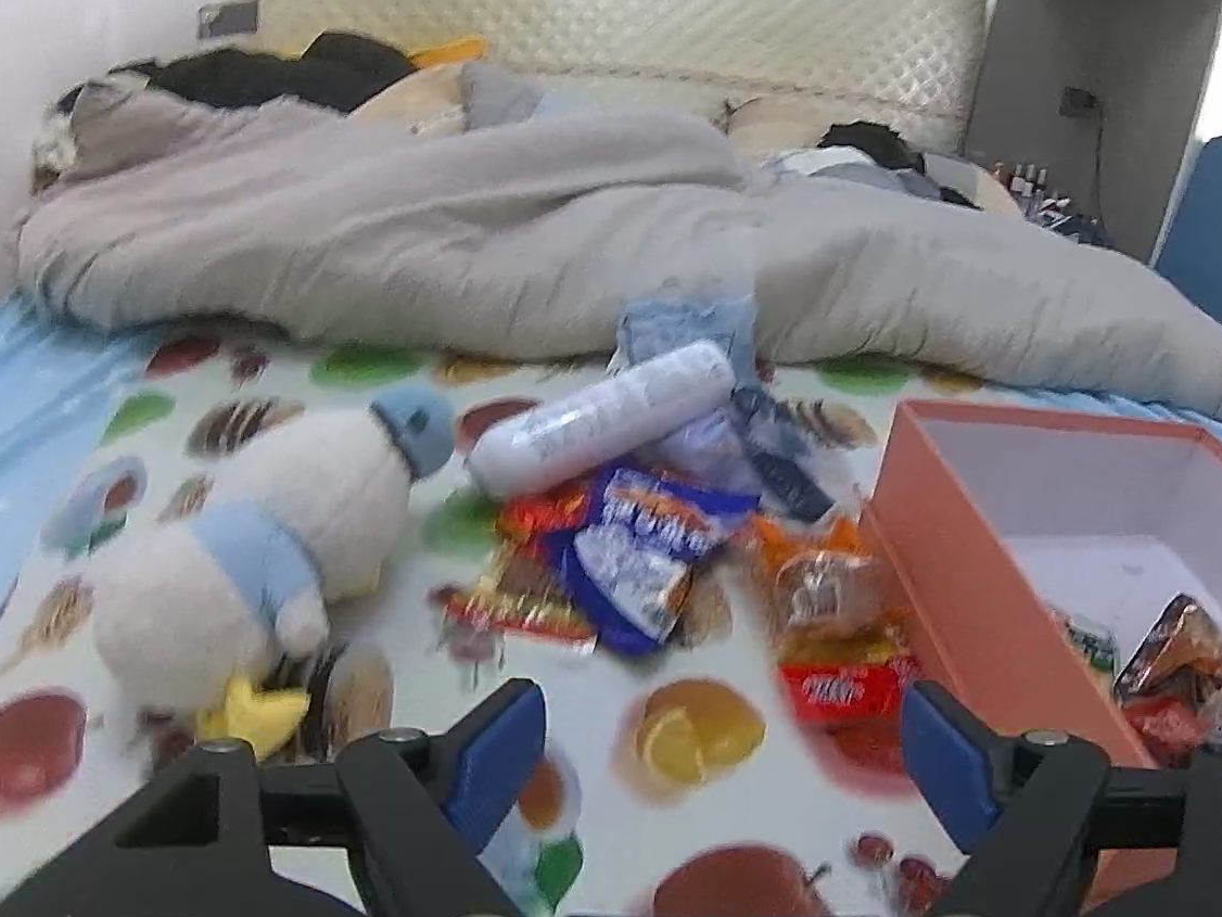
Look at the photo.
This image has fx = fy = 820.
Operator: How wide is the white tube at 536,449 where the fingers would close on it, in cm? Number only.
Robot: 5.4
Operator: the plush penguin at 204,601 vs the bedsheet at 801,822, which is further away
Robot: bedsheet
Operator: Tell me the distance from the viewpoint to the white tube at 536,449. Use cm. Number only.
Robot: 54.8
